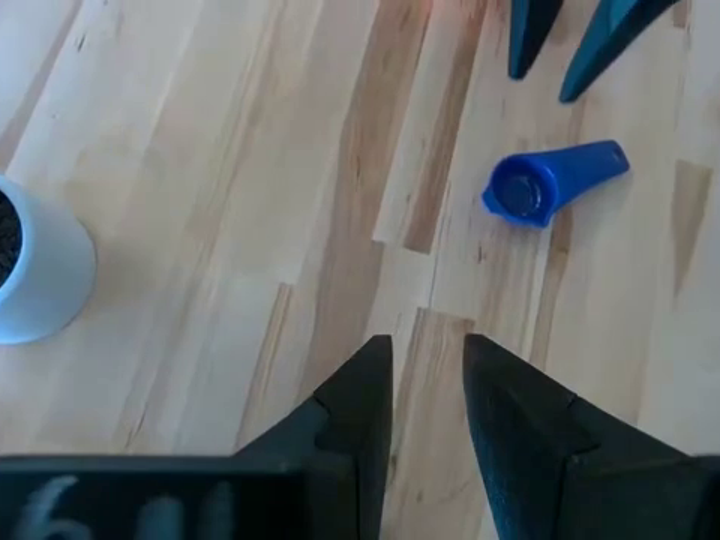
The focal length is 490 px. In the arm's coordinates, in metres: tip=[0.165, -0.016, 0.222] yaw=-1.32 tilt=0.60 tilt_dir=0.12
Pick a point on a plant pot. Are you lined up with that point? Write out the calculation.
Plant pot: pixel (33, 305)
Spot straight below the gripper: (375, 384)
Gap right in the image ≈ -0.205 m
Gap up in the image ≈ 0.044 m
Image right, in the arm's axes = (cos(yaw), sin(yaw)) = (cos(-1.32), sin(-1.32)) = (0.248, -0.969)
Image up, in the arm's axes = (-sin(yaw), cos(yaw)) = (0.969, 0.248)
Move = gap right × image right + gap up × image up = -0.205 × (0.248, -0.969) + 0.044 × (0.969, 0.248) = (-0.008, 0.210) m
New position = tip + move = (0.165, -0.016) + (-0.008, 0.210) = (0.157, 0.194) m
Length of the move = √((-0.008)² + 0.210²) = 0.210 m
Lined up (within 0.02 m)? 0.210 ≥ 0.02, so no
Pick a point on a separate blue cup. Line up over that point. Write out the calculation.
Separate blue cup: pixel (540, 179)
Spot straight below the gripper: (375, 384)
Gap right in the image ≈ 0.122 m
Gap up in the image ≈ 0.148 m
Image right, in the arm's axes = (cos(yaw), sin(yaw)) = (cos(-1.32), sin(-1.32)) = (0.248, -0.969)
Image up, in the arm's axes = (-sin(yaw), cos(yaw)) = (0.969, 0.248)
Move = gap right × image right + gap up × image up = 0.122 × (0.248, -0.969) + 0.148 × (0.969, 0.248) = (0.174, -0.082) m
New position = tip + move = (0.165, -0.016) + (0.174, -0.082) = (0.339, -0.098) m
Length of the move = √(0.174² + (-0.082)²) = 0.192 m
Already lined up (within 0.02 m)? 0.192 ≥ 0.02, so no
